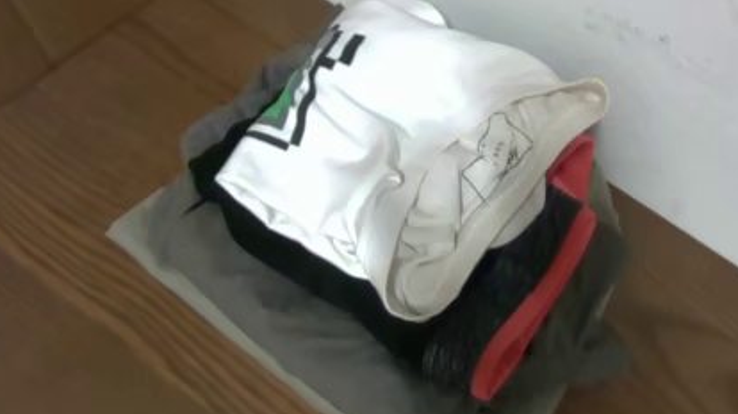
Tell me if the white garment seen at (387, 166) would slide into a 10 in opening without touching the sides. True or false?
true
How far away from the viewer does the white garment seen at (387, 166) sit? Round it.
36 cm
